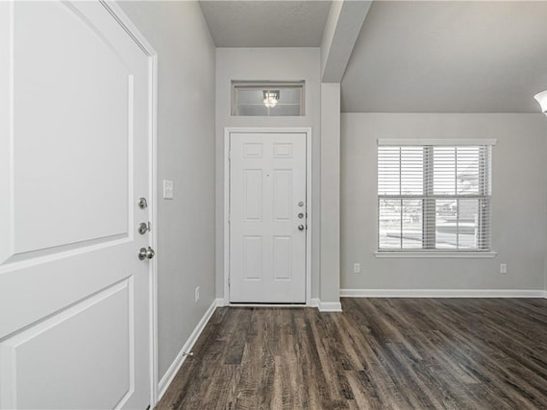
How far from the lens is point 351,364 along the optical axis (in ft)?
6.33

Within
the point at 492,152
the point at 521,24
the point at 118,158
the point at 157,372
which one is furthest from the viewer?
the point at 492,152

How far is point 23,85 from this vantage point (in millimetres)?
802

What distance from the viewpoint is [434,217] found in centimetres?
343

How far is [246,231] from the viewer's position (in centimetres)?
312

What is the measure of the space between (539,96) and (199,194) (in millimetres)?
2669

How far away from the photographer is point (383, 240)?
3.46 meters

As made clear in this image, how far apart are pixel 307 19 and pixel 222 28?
2.73 feet

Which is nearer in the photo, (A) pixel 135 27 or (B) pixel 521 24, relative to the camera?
(A) pixel 135 27

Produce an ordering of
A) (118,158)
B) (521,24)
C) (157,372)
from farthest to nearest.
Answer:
(521,24)
(157,372)
(118,158)

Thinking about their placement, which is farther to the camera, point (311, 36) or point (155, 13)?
point (311, 36)

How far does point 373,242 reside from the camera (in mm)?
3410

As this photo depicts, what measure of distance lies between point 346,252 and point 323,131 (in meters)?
1.50

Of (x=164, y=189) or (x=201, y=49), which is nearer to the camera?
(x=164, y=189)

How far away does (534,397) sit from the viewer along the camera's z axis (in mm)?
1569

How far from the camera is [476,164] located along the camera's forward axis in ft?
11.1

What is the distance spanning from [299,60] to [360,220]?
78.0 inches

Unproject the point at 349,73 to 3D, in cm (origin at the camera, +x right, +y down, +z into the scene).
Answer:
(82, -141, 296)

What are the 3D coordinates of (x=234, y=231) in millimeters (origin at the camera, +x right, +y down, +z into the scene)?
(-432, 299, 3128)

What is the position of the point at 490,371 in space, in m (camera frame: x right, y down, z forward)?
(1.48, 1.13, 1.83)

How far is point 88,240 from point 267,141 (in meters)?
2.25

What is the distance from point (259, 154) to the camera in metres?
3.08

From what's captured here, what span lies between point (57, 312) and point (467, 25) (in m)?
3.53
